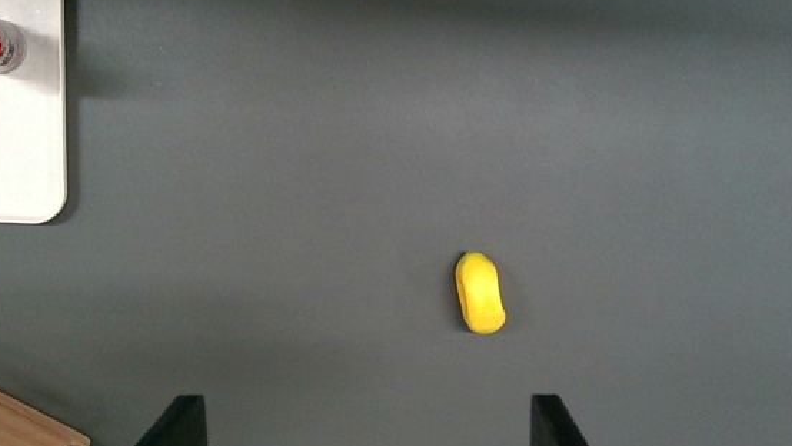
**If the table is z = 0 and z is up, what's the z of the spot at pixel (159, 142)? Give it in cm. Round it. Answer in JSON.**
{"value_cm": 0}

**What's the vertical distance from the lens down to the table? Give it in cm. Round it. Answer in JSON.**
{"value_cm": 59}

